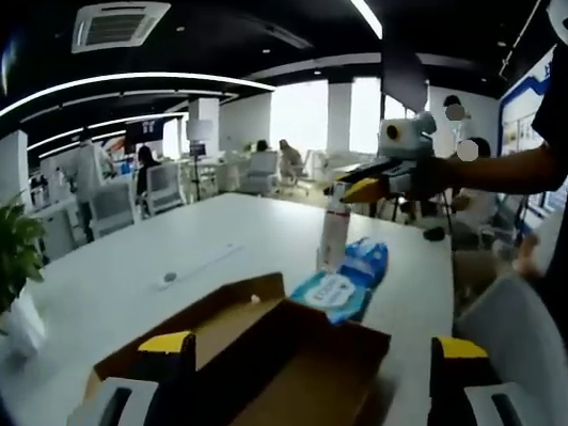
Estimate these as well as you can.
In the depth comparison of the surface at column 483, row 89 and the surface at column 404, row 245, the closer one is the surface at column 404, row 245.
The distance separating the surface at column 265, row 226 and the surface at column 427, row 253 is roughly 21.6 inches.
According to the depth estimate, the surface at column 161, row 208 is 91.3 inches from the camera.
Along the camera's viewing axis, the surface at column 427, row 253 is 22.2 inches out.
